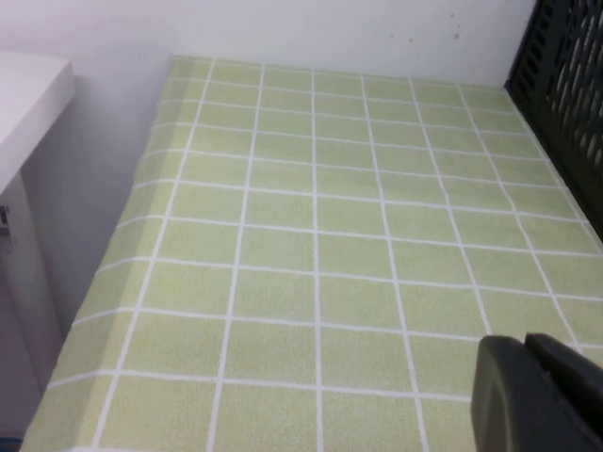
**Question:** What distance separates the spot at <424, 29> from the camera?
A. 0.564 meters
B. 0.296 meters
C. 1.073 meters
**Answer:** A

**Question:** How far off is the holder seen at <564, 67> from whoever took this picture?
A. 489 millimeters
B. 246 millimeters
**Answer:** A

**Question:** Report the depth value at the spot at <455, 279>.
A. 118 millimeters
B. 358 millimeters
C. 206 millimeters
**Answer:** B

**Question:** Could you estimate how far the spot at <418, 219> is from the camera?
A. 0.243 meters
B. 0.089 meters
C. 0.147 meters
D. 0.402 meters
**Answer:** D

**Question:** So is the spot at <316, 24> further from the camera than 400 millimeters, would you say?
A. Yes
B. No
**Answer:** A

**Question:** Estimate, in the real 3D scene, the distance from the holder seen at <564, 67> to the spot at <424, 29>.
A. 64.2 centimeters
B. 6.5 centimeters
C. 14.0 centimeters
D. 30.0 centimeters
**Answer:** C

